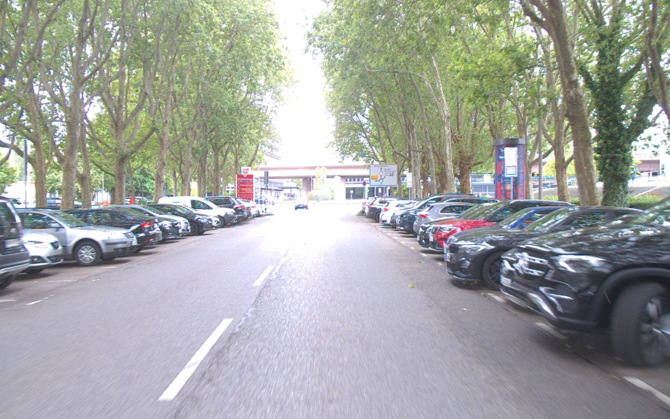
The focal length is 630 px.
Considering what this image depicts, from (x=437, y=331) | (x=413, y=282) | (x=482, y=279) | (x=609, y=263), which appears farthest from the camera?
(x=413, y=282)

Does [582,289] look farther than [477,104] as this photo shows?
No

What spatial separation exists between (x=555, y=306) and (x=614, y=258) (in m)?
0.71

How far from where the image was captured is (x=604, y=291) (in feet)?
19.5

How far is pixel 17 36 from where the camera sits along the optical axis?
58.5 feet

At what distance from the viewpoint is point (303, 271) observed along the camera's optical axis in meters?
13.2

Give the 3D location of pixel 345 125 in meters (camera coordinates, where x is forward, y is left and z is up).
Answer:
(68.45, -1.16, 8.70)

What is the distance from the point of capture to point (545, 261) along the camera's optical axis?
21.2 feet

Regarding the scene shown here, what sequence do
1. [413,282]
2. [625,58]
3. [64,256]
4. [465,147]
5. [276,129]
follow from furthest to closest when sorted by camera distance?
1. [276,129]
2. [465,147]
3. [625,58]
4. [64,256]
5. [413,282]

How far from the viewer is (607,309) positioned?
6.39 m

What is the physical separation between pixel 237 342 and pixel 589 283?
12.0 feet

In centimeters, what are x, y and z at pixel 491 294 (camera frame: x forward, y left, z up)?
(1008, -248, -129)

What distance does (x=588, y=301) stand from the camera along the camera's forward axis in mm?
6031

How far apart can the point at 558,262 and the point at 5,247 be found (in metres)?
9.01

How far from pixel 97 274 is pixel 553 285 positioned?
10695mm

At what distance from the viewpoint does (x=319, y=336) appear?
23.0 feet

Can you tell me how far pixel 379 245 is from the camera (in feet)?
67.4

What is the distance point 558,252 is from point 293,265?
8.84m

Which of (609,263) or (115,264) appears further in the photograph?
(115,264)

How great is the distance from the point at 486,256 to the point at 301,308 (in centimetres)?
365

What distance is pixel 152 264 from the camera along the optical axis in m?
16.1

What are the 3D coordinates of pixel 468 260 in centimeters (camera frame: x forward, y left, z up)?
(1086, -229, -83)
